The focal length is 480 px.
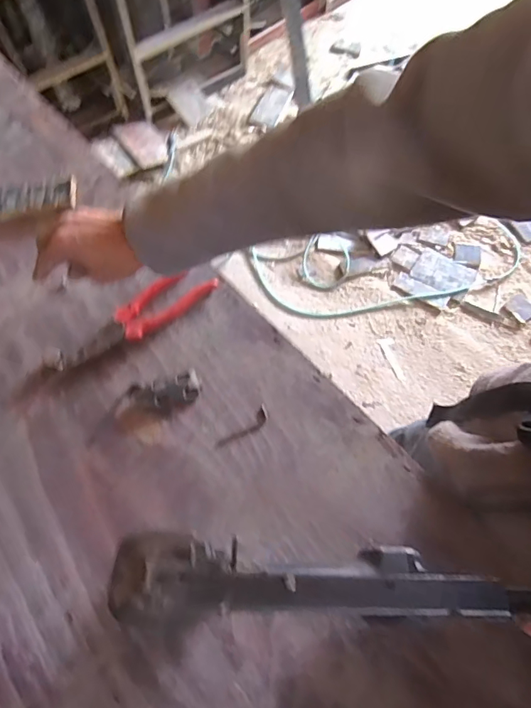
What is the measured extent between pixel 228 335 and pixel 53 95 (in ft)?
5.672

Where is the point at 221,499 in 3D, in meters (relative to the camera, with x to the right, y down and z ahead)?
(-0.044, 0.147, 0.480)

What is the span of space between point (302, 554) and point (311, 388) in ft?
0.559

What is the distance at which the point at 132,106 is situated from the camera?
6.297 ft

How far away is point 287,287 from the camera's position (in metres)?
1.618

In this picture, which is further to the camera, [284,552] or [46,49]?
[46,49]

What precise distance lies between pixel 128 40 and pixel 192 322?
1.585m

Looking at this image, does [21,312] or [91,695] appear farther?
[21,312]

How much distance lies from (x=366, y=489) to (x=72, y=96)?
1.970 meters

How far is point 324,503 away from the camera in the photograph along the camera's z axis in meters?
0.474

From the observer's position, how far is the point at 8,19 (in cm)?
164.4

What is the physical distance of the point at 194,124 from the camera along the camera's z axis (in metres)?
2.051

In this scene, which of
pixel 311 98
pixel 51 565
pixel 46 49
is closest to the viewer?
pixel 51 565

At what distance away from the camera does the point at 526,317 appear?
1.577m

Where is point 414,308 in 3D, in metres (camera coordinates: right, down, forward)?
(0.499, -0.152, 1.593)

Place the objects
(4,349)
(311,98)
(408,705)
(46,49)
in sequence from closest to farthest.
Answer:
(408,705), (4,349), (46,49), (311,98)

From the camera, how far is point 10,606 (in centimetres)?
44.1

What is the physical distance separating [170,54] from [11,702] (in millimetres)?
2319

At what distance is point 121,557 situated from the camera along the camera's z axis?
0.317 metres

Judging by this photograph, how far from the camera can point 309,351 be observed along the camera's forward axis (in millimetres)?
1535

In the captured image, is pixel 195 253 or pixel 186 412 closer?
pixel 195 253

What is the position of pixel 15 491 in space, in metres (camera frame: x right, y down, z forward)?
(-0.253, 0.140, 0.482)

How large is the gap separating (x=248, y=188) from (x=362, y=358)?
1172mm
